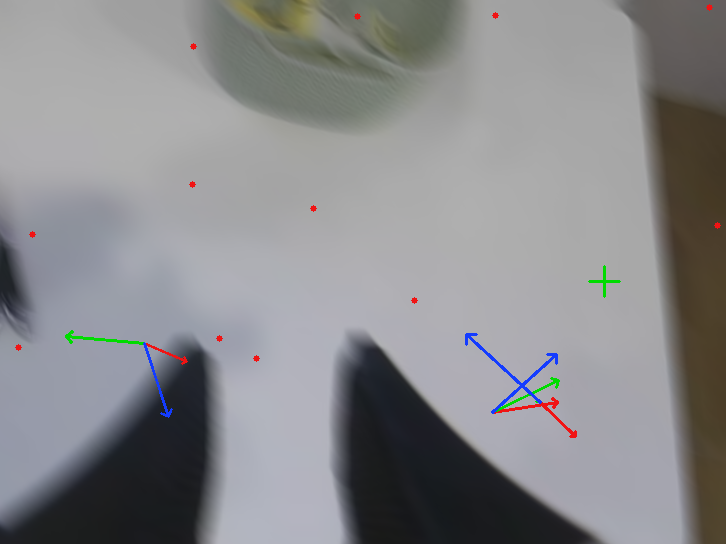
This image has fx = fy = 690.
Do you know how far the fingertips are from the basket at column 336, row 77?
30.6 centimetres.
